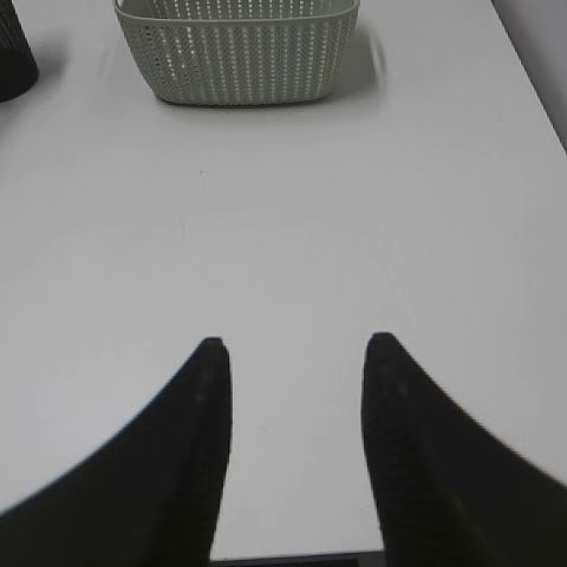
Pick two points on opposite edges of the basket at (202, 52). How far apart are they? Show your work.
True size ≈ 18.0 cm
Opposite edges: (132, 52), (343, 52)
Apparent size = 343 − 132 = 211 px
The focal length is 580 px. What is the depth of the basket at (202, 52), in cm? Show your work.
Depth = focal length × true size ÷ apparent size = 580 × 18.0 ÷ 211 = 49.5 cm
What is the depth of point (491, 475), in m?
0.072
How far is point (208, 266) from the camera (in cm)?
41.9
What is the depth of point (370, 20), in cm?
63.9
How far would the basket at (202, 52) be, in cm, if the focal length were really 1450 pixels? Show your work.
Depth = focal length × true size ÷ apparent size = 1450 × 18.0 ÷ 211 = 123.7 cm
